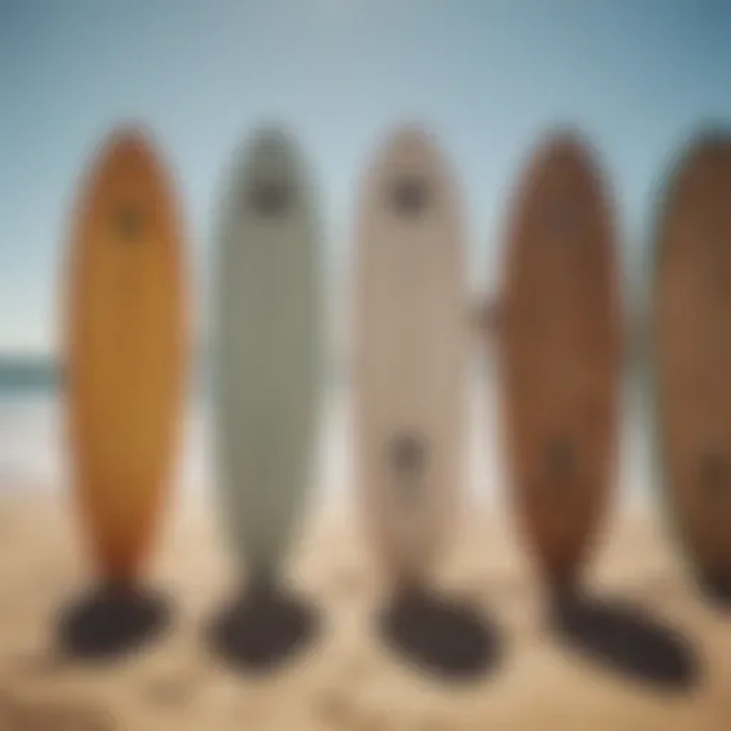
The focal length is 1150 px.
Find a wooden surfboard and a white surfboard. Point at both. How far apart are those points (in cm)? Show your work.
Wooden surfboard: at (560, 354), depth ≈ 483.1 cm
White surfboard: at (409, 350), depth ≈ 481.3 cm
Offset in the image plane ≈ 63.7 cm
Depth offset = 483.1 − 481.3 = 1.8 cm
Distance = √(offset in the image plane² + depth offset²) = √(63.7² + 1.8²) = 63.7 cm
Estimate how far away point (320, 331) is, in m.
4.85
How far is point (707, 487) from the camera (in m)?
4.87
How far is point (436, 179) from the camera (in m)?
4.93
